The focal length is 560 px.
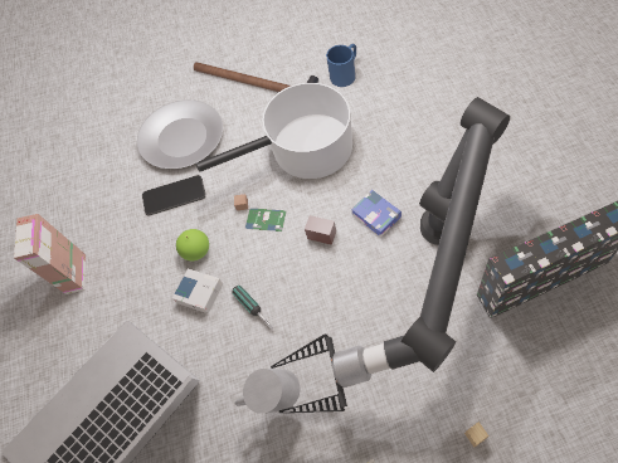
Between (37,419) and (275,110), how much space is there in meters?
0.80

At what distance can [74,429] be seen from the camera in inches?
44.25

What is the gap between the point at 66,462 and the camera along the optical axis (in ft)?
3.60

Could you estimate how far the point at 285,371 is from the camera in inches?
39.93

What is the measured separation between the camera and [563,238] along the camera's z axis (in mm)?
963

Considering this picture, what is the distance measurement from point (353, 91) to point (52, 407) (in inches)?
37.86

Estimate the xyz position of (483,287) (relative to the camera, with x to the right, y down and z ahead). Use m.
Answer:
(0.343, 0.110, 1.060)

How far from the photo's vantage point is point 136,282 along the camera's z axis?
1.26 metres

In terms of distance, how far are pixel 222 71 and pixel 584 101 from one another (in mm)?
940

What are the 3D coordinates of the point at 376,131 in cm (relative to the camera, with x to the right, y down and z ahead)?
(17.0, -24.9, 135.8)

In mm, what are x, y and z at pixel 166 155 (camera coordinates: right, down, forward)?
(-342, -188, 1406)

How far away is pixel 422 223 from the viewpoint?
118.6 cm

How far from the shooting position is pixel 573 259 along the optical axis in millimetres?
981

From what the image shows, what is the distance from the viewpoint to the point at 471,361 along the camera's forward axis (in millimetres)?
1072

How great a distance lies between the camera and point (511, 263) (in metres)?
0.96

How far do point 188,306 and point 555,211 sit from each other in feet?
2.71
